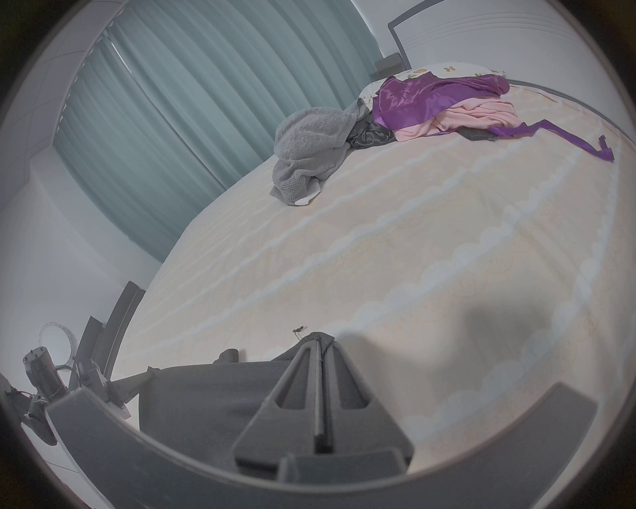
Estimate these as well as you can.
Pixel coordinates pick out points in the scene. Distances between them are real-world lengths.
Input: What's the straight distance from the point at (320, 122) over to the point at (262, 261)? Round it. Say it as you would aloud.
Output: Twenty-eight centimetres.
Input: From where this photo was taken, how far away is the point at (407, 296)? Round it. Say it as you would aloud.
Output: Eleven centimetres.
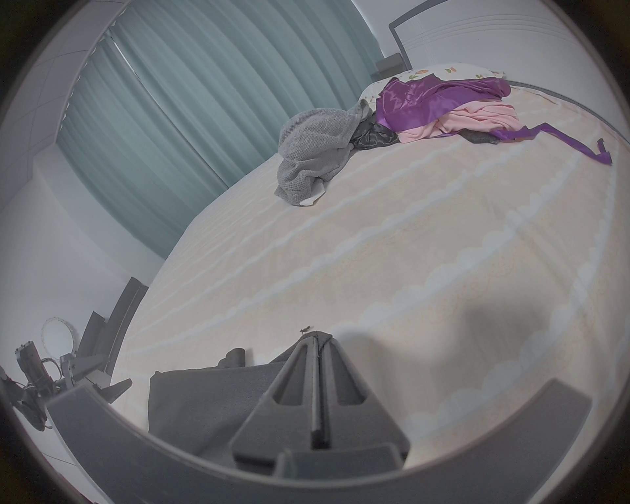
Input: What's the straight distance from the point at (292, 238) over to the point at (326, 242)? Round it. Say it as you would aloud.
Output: Six centimetres.
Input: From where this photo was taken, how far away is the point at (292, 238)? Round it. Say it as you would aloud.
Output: Twenty-three centimetres.
